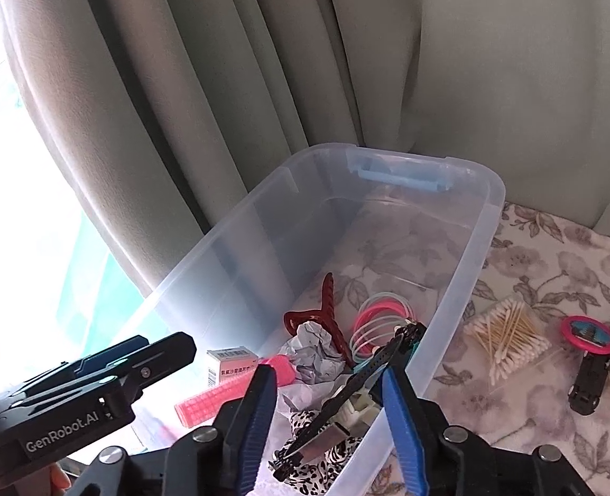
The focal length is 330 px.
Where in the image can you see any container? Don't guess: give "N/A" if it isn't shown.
471,253

